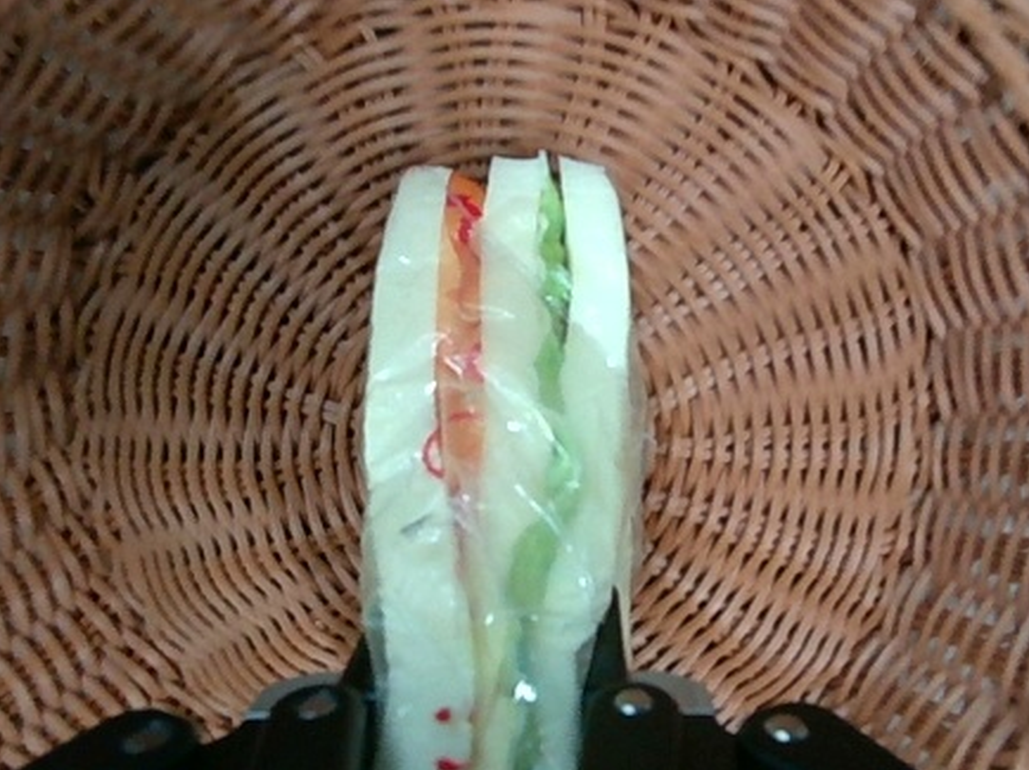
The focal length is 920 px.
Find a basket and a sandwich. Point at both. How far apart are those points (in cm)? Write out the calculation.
Basket: at (911, 342), depth ≈ 22.9 cm
Sandwich: at (499, 510), depth ≈ 14.9 cm
Gap across the image ≈ 9.7 cm
Depth gap = 22.9 − 14.9 = 8.0 cm
Total distance = √(gap across the image² + depth gap²) = √(9.7² + 8.0²) = 12.6 cm
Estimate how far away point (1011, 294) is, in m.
0.21
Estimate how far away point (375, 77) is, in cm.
22.7
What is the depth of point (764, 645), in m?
0.24
